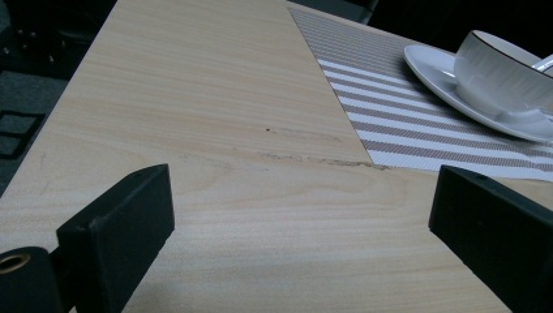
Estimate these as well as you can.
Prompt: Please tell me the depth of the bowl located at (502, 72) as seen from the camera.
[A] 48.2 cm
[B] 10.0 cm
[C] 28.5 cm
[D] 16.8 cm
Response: [C] 28.5 cm

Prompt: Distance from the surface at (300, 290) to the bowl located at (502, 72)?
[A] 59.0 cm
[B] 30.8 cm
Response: [B] 30.8 cm

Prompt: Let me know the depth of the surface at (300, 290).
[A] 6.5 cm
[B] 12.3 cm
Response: [B] 12.3 cm

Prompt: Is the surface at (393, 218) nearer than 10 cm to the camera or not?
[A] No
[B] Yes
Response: [A] No

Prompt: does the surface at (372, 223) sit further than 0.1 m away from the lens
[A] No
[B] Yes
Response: [B] Yes

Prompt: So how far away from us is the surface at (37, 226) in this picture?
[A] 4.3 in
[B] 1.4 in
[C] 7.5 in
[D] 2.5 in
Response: [A] 4.3 in

